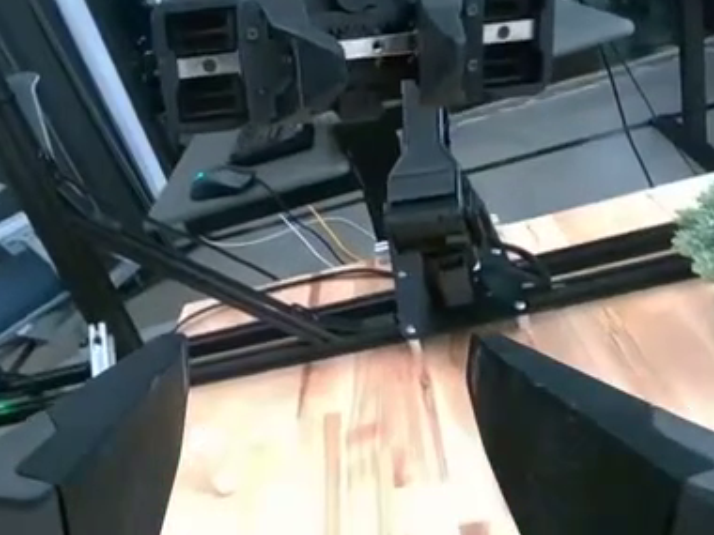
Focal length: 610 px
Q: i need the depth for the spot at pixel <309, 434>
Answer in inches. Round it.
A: Somewhere near 22in.
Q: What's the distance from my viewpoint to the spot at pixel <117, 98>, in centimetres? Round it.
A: Estimated at 317cm.
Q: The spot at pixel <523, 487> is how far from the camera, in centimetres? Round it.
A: The spot at pixel <523, 487> sits about 9cm away.
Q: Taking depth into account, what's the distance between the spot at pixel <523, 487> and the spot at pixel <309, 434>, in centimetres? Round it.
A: Approximately 49cm.
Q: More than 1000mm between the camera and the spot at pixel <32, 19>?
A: yes
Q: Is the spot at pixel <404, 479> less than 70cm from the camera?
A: yes
